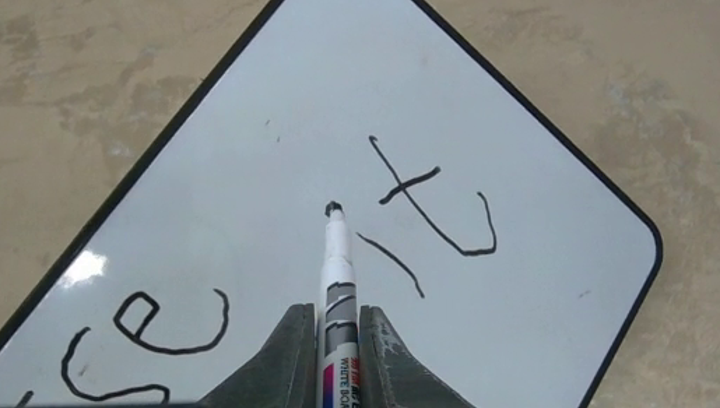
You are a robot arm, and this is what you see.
Say the depth of pixel 600,119. (Unit: mm) Digits only. Answer: 486
What's the distance from my viewpoint to the white board marker @ 337,294 (mm)? Digits only. Answer: 136
How far is pixel 162,238 from me, looking through this camera (mm)? Digits only. Answer: 289
Depth to pixel 410,239, please. (Unit: mm) Digits only. Answer: 338
